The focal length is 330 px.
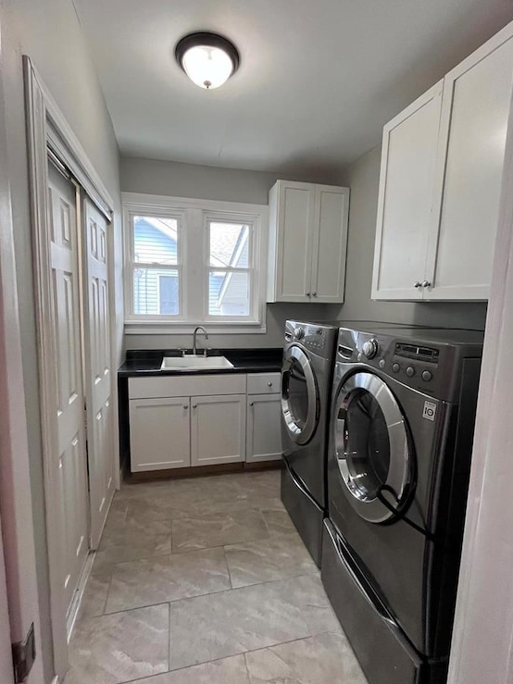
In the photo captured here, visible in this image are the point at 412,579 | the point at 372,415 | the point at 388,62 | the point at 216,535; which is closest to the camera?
the point at 412,579

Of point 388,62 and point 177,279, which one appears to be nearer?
point 388,62

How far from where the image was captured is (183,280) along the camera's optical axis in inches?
120

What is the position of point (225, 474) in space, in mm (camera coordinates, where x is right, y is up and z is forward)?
(-263, -1119, 2771)

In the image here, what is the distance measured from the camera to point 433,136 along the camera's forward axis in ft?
4.92

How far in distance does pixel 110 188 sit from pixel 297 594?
2.66 metres

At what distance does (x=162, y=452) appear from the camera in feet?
8.37

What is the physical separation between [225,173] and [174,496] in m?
2.75

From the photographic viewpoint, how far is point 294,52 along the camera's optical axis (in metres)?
1.56

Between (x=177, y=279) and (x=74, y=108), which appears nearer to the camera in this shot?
(x=74, y=108)

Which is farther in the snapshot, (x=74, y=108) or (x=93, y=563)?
(x=93, y=563)

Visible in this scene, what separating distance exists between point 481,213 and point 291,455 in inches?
63.2

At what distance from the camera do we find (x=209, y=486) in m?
2.58

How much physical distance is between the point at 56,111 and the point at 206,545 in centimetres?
219

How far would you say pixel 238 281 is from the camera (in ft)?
10.5

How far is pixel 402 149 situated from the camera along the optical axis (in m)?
1.72

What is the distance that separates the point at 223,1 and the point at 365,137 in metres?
1.42

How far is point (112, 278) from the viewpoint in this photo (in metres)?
2.29

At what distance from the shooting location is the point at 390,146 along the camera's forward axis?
1823 millimetres

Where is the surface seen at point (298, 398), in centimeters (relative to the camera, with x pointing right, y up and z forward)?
(26, -36, 208)

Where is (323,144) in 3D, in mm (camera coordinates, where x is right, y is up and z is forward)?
(509, 1495, 2524)

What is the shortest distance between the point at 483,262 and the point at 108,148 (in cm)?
225

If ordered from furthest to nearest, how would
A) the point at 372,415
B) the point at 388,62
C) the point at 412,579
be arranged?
the point at 388,62, the point at 372,415, the point at 412,579
